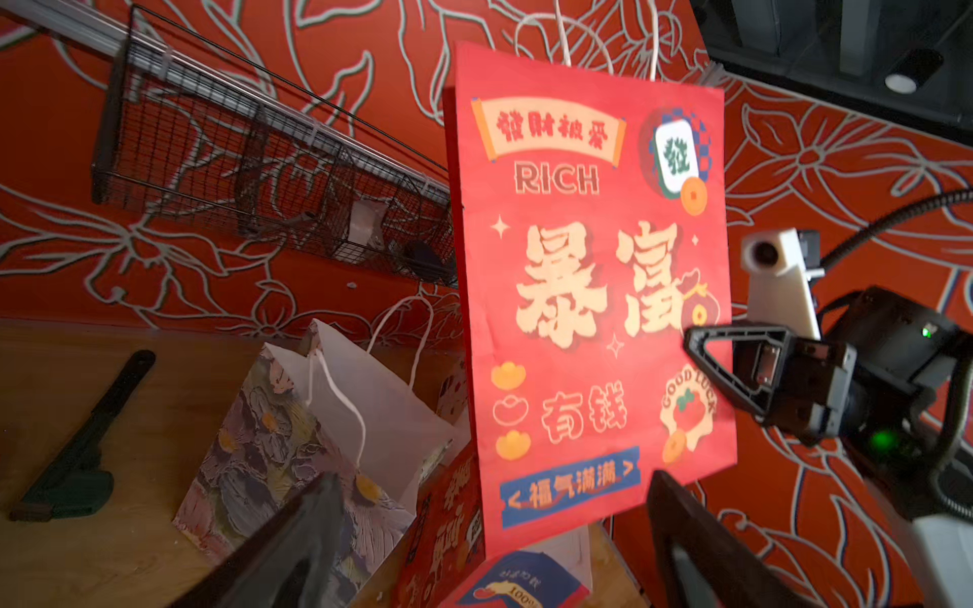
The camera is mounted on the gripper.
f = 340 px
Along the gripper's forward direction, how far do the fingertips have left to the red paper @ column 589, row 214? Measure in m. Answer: 0.148
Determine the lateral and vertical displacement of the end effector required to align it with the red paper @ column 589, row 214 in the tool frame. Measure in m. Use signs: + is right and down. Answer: (0.060, -0.034)
